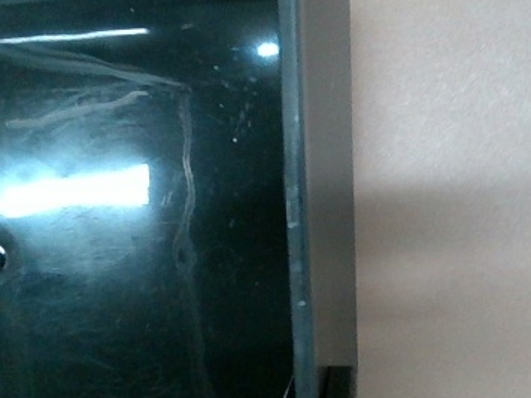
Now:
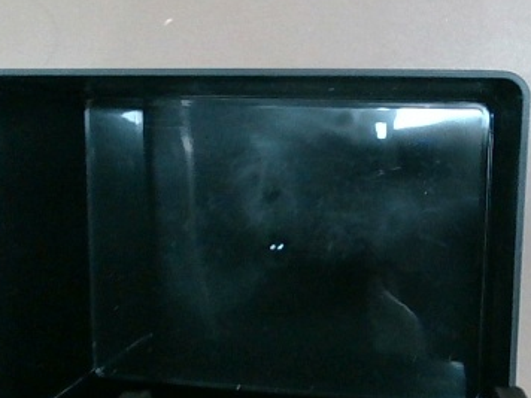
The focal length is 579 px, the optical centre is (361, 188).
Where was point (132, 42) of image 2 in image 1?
out of view
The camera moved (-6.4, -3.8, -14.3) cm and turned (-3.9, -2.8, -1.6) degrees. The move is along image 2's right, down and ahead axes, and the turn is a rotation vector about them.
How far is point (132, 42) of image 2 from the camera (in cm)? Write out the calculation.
Match in image 1: out of view, so can't triangulate
Depth by eye ~ 42.3 cm
